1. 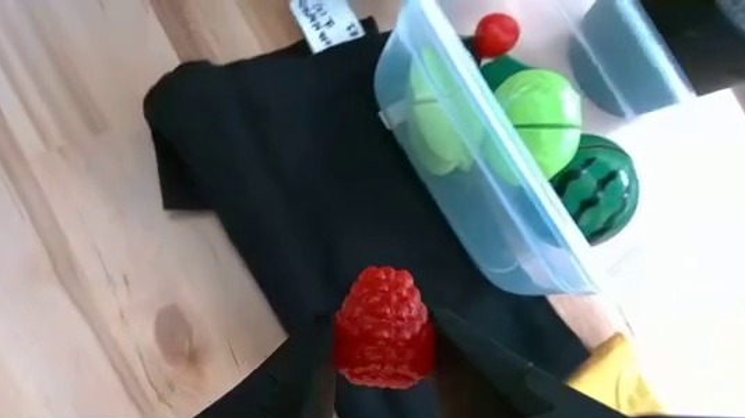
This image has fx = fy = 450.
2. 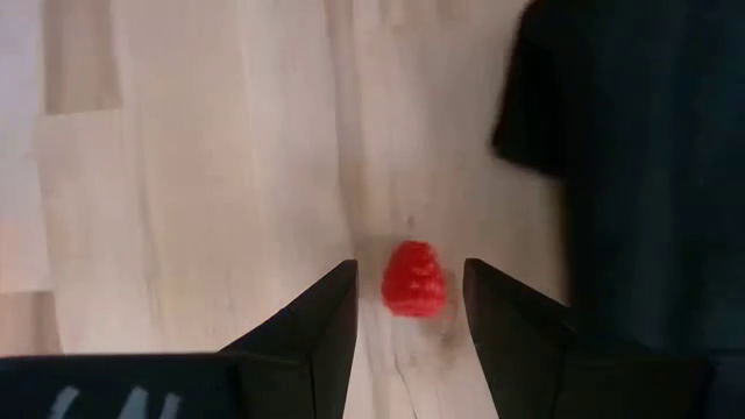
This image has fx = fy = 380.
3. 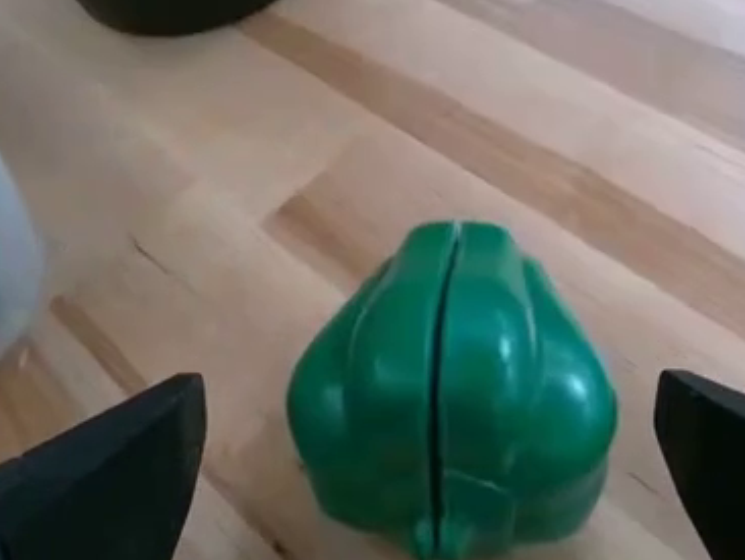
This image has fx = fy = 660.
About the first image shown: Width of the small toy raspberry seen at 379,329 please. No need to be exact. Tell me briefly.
Somewhere near 2 centimetres.

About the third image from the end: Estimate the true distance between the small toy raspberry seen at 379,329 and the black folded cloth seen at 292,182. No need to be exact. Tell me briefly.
Just about 14 centimetres.

